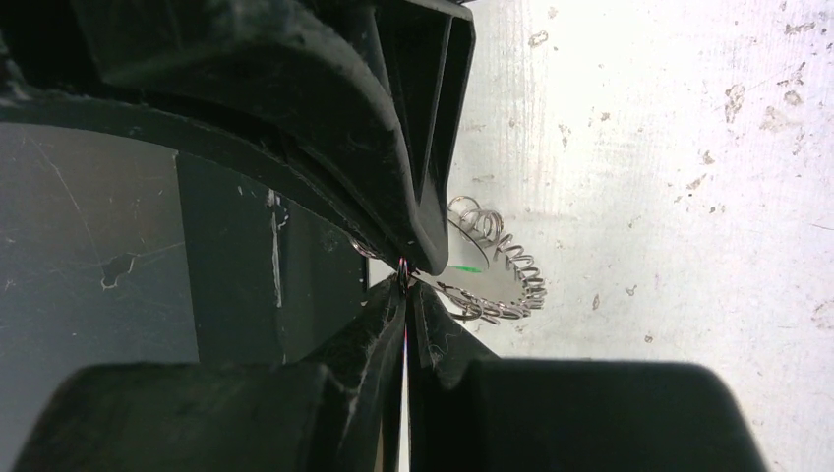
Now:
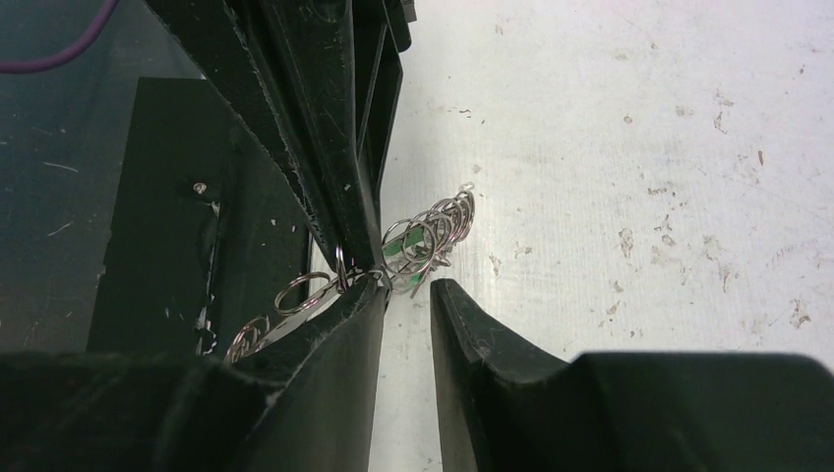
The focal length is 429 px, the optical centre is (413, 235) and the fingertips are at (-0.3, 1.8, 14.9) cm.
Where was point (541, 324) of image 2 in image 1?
[608, 199]
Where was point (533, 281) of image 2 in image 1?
[606, 153]
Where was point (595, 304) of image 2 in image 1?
[675, 178]
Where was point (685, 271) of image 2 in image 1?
[804, 138]
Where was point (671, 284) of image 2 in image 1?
[778, 154]
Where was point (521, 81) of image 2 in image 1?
out of view
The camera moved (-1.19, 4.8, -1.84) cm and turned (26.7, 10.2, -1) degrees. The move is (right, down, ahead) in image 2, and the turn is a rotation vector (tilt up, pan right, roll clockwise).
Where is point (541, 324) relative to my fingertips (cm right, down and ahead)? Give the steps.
In image 1: (608, 199)
Lens distortion: small
Without the rotation = (608, 199) rotated by (-26.7, -10.2, 1) degrees = (530, 407)
Disparity in y = 407 − 324 = 83 px
Pixels from centre = 407 − 235 = 172 px
Depth = (focal length × move down − pixels from centre × move ahead) ÷ disparity = (429 × 4.8 − 172 × (-1.84)) ÷ 83 = (2059.2 − (-316.48)) ÷ 83 = 2375.68 ÷ 83 = 28.6 cm
Right of the camera = (x − centre x) × depth ÷ focal length = (541 − 413) × 28.6 ÷ 429 = 8.5 cm
Down from the camera = (y − centre y) × depth ÷ focal length = (324 − 235) × 28.6 ÷ 429 = 5.9 cm
From the fingertips = (right, down, depth) − fingertips = (8.5, 5.9, 28.6) − (-0.3, 1.8, 14.9) = (8.8, 4.1, 13.7) cm
Between the fingers? no
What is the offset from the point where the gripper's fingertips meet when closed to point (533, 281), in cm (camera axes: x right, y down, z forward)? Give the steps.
In image 1: (606, 153)
Lens distortion: small
Without the rotation = (606, 153) rotated by (-26.7, -10.2, 1) degrees = (522, 359)
Disparity in y = 359 − 281 = 78 px
Pixels from centre = 359 − 235 = 124 px
Depth = (focal length × move down − pixels from centre × move ahead) ÷ disparity = (429 × 4.8 − 124 × (-1.84)) ÷ 78 = (2059.2 − (-228.16)) ÷ 78 = 2287.36 ÷ 78 = 29.3 cm
Right of the camera = (x − centre x) × depth ÷ focal length = (533 − 413) × 29.3 ÷ 429 = 8.2 cm
Down from the camera = (y − centre y) × depth ÷ focal length = (281 − 235) × 29.3 ÷ 429 = 3.1 cm
From the fingertips = (right, down, depth) − fingertips = (8.2, 3.1, 29.3) − (-0.3, 1.8, 14.9) = (8.5, 1.3, 14.4) cm
Between the fingers? no
